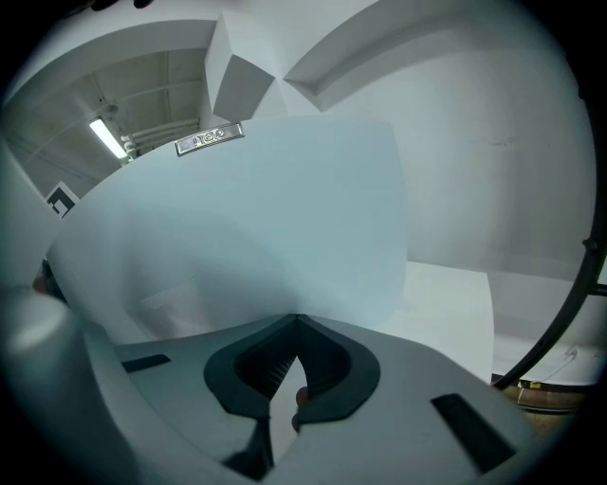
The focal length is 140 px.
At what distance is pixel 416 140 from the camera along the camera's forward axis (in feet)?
1.038

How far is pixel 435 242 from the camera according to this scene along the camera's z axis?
39.7 centimetres

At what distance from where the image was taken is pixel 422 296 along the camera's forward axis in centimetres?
22.6

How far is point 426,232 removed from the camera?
41.3 cm

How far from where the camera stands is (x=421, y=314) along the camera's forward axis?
0.196 m

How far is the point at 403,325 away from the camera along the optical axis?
193 mm

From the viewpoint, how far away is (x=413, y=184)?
388mm
